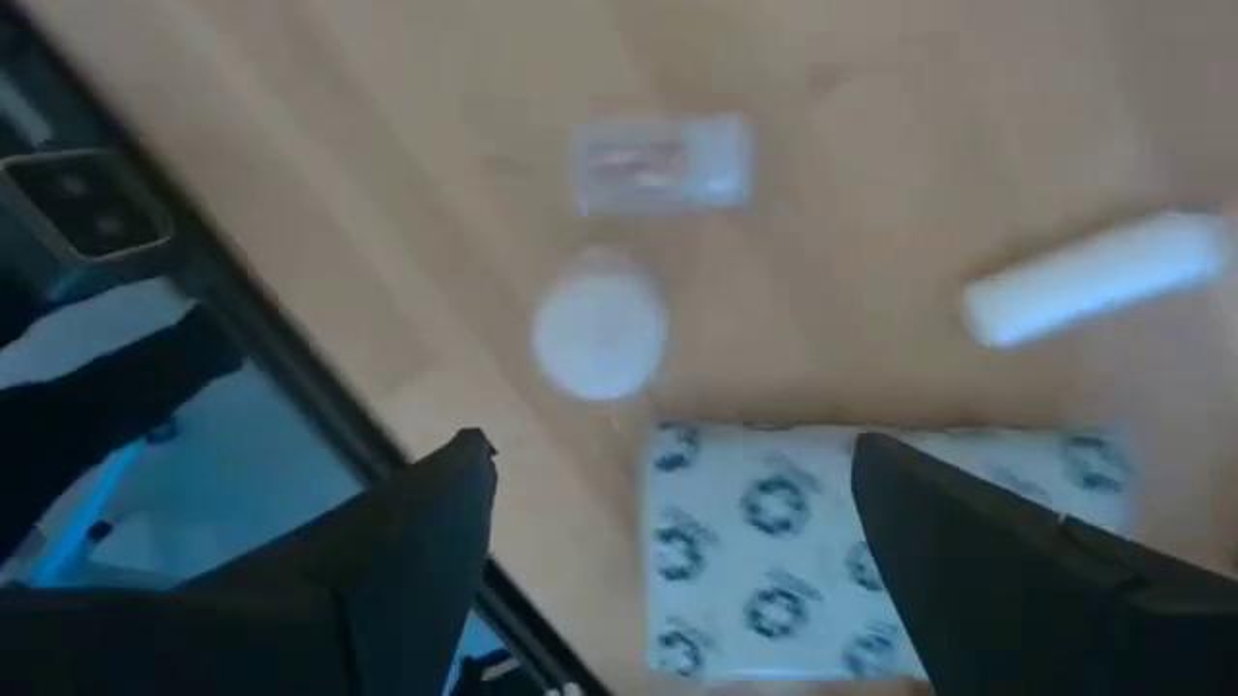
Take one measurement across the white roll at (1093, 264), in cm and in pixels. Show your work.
True size ≈ 2.7 cm
Endpoints: (1085, 240), (1109, 309)
Size in the image = √((1109 − 1085)² + (309 − 240)²) = 73 px
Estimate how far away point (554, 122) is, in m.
0.233
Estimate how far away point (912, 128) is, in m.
0.221
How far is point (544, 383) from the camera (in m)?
0.274
